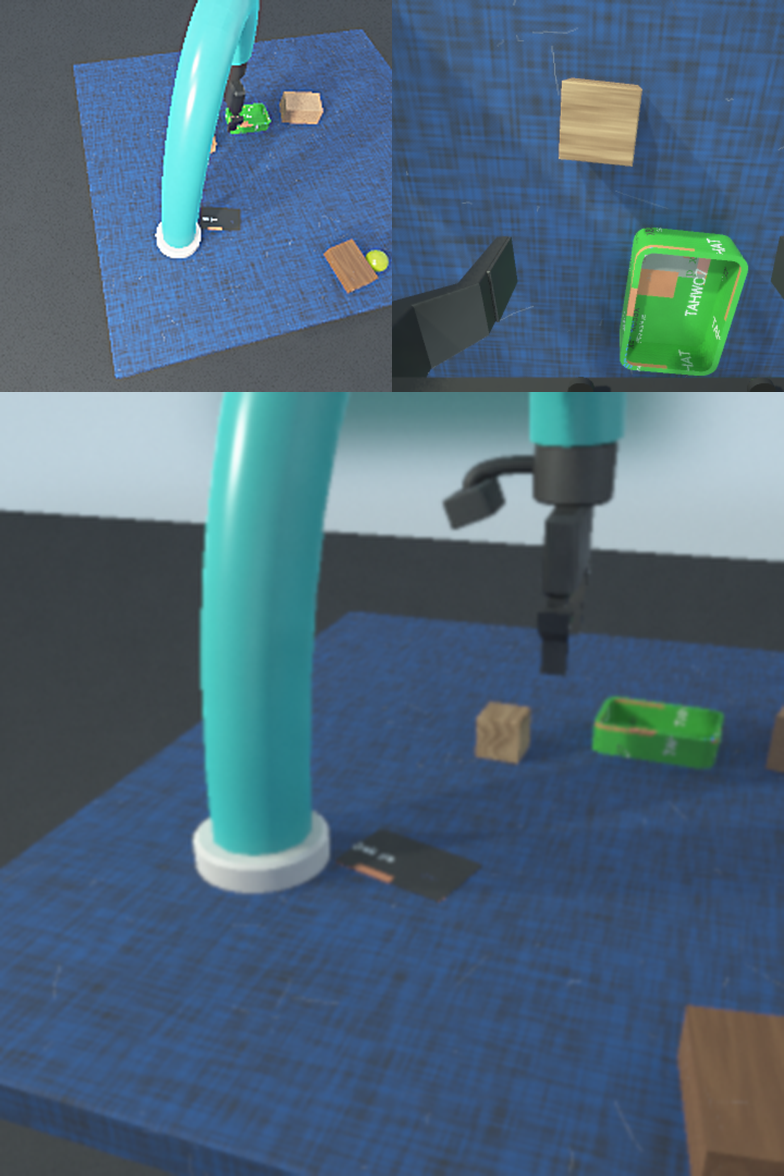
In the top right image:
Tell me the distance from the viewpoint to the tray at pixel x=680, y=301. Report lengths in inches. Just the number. 8.8
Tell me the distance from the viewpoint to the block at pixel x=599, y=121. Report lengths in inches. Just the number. 5.9
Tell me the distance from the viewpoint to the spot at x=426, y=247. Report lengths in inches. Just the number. 8.9
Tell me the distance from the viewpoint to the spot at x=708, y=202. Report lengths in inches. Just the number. 7.8
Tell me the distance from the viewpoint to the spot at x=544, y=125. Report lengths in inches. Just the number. 7.4
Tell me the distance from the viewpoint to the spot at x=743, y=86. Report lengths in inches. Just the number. 6.7
